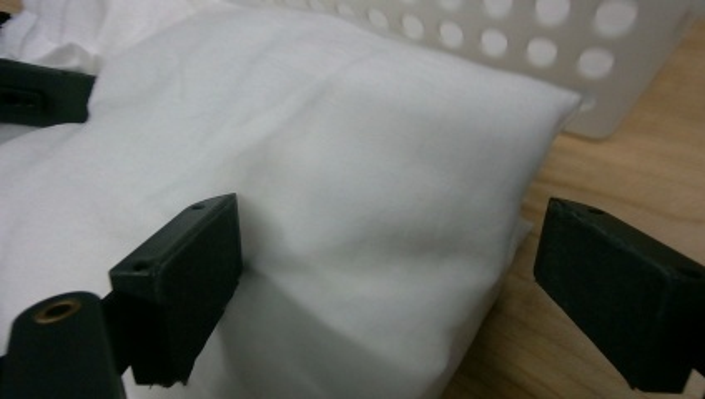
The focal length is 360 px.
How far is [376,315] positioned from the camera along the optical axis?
0.085 meters

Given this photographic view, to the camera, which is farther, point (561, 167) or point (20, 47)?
point (20, 47)

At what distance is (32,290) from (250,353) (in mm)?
78

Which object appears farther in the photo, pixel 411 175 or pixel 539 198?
pixel 539 198

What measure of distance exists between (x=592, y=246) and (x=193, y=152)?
0.376 ft

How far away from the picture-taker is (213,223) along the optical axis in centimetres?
8.4

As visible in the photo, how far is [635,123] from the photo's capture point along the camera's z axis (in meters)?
0.131

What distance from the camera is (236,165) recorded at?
10.7 cm

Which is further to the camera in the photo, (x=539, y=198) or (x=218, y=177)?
(x=539, y=198)

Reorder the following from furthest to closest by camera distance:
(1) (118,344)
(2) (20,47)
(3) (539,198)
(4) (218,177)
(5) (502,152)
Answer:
(2) (20,47), (3) (539,198), (4) (218,177), (5) (502,152), (1) (118,344)

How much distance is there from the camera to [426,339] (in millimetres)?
84

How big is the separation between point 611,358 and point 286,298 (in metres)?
0.071

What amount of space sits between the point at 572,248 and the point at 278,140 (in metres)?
0.080

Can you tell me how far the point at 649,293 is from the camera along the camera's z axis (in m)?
0.064

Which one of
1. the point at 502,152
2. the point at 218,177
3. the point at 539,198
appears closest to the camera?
the point at 502,152

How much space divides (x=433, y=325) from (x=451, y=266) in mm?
15

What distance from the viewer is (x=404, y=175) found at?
9.0 centimetres

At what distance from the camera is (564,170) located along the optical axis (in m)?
0.132

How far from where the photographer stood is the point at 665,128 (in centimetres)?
12.6

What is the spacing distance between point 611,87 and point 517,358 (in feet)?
0.299

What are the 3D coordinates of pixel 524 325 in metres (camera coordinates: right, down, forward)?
(0.056, 0.041, 0.116)

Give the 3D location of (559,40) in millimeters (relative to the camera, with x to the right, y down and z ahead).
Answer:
(64, -49, 111)

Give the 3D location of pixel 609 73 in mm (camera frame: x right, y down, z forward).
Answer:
(80, -39, 111)
